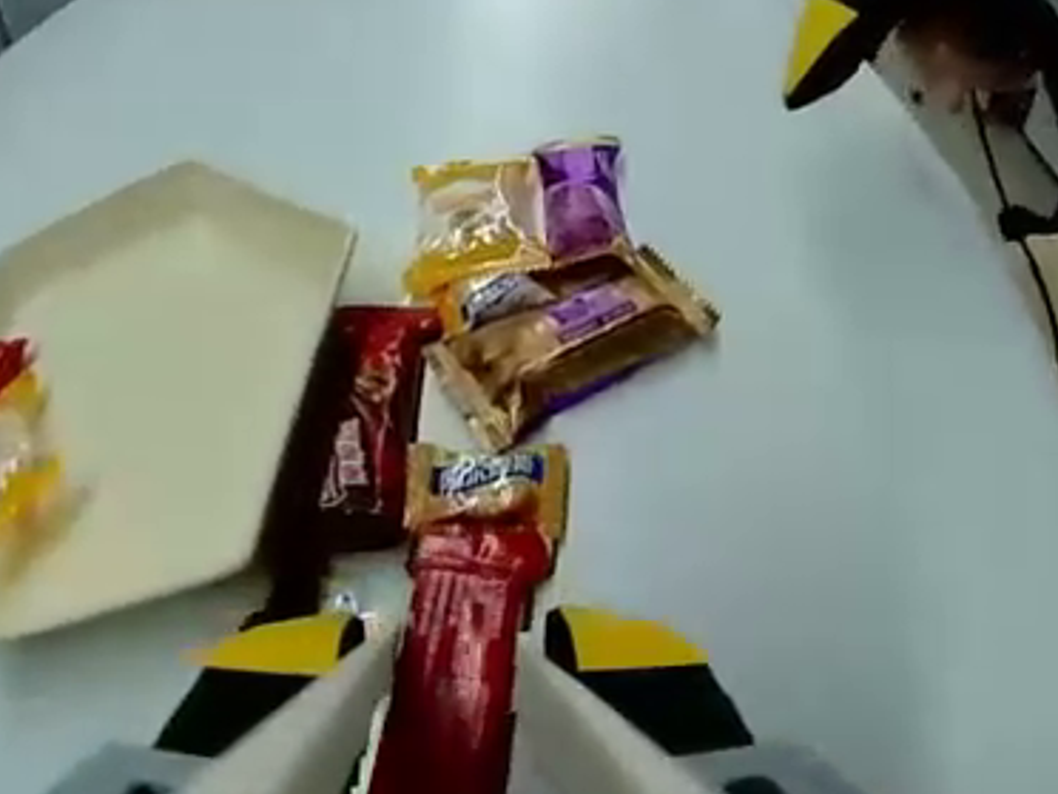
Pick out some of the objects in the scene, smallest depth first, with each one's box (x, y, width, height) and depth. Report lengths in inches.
1. brown snack packet: [404, 444, 165, 102], 6.0 in
2. dark red snack packet: [319, 307, 119, 245], 6.5 in
3. brown snack packet: [427, 248, 293, 202], 6.8 in
4. yellow snack packet: [404, 157, 145, 145], 8.2 in
5. purple snack packet: [535, 137, 94, 125], 8.4 in

